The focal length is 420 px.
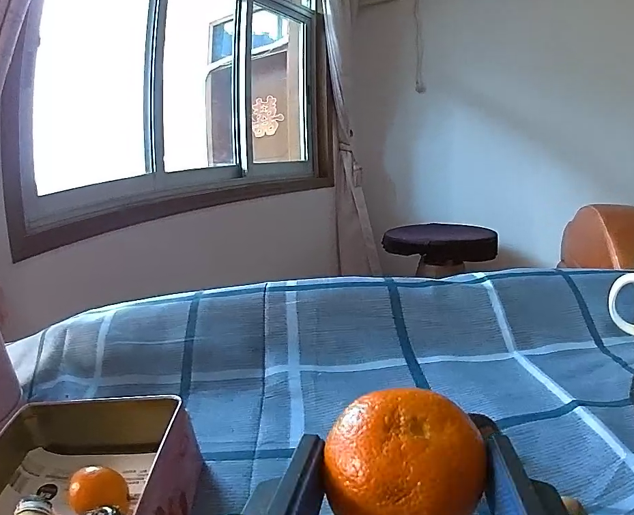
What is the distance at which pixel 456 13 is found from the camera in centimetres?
224.6

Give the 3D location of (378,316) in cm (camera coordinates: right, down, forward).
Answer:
(6.0, 5.8, 40.8)

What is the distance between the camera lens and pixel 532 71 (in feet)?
6.953

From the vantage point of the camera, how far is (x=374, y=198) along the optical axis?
2753 millimetres

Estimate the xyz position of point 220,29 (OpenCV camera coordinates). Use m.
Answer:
(-0.496, -1.084, 1.745)

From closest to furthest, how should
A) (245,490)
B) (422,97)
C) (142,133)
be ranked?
(245,490) < (142,133) < (422,97)

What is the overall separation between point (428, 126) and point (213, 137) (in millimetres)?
1367

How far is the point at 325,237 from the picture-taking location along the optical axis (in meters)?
2.490

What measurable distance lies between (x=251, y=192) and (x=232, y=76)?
0.586 meters

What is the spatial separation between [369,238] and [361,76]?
110.5 cm

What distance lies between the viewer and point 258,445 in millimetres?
275

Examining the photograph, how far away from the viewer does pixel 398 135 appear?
102.44 inches

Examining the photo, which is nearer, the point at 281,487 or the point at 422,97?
the point at 281,487

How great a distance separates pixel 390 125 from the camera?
2613 mm

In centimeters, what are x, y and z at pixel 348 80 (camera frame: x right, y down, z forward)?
(14.2, -107.0, 236.4)

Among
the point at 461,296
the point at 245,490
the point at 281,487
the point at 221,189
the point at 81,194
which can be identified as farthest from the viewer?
the point at 221,189

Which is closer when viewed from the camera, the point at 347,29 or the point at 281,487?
the point at 281,487

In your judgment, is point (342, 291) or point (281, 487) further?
point (342, 291)

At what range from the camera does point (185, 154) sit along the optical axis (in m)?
1.669

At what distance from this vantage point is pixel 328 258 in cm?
252.6

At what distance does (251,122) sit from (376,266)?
1.215 m

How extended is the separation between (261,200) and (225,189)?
10.03 inches

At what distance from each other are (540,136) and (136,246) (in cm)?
219.2
